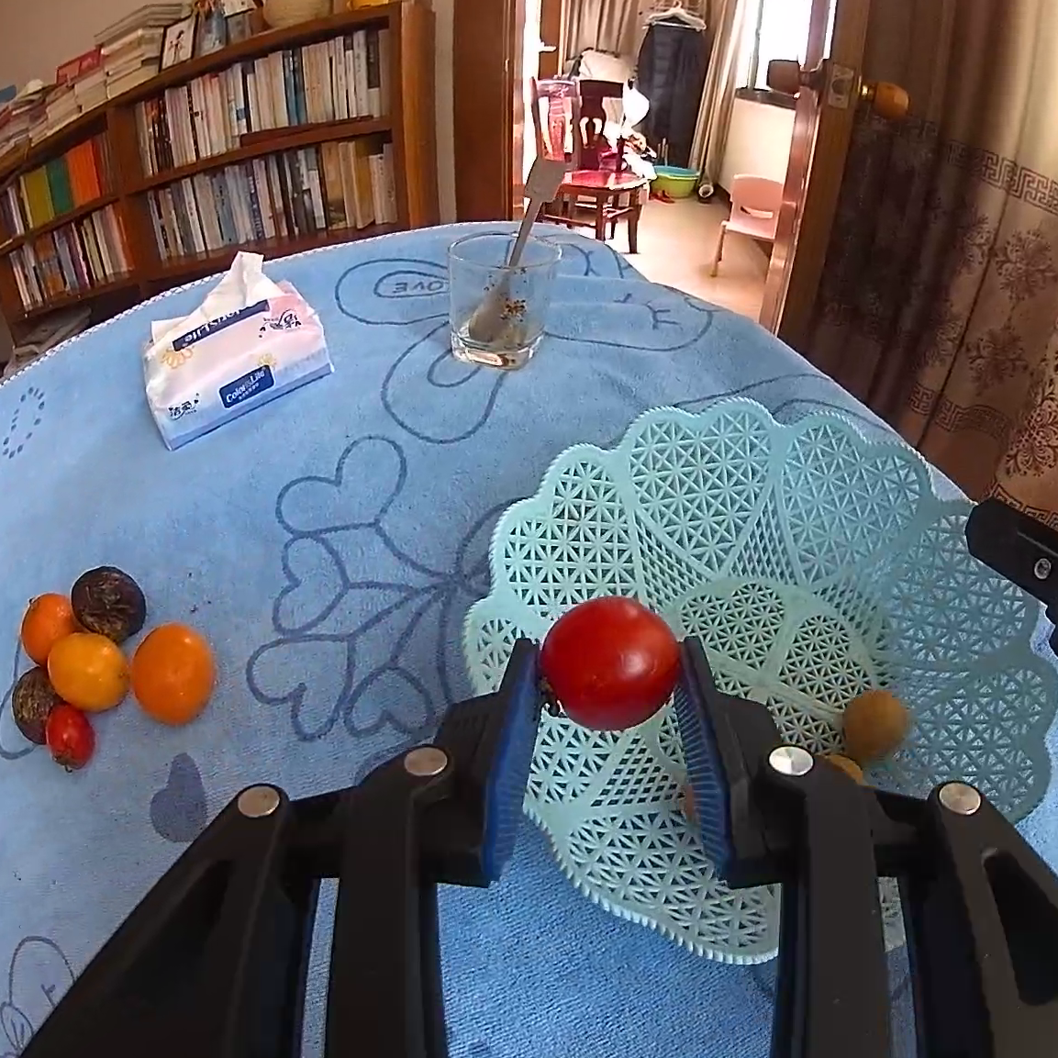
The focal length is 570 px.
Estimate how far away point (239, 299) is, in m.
0.30
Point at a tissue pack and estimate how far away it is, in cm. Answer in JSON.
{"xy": [253, 341], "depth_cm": 29.1}
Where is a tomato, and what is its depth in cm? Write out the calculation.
Location: (610, 656)
Endpoints: (577, 606), (647, 719)
Apparent size = √((647 − 577)² + (719 − 606)²) = 133 px
Actual size ≈ 2.7 cm
Depth = focal length × actual size / apparent size = 570 × 2.7 / 133 = 11.6 cm
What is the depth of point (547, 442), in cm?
30.4
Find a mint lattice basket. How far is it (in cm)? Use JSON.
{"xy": [819, 569], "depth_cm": 24.3}
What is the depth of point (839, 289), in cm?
94.6
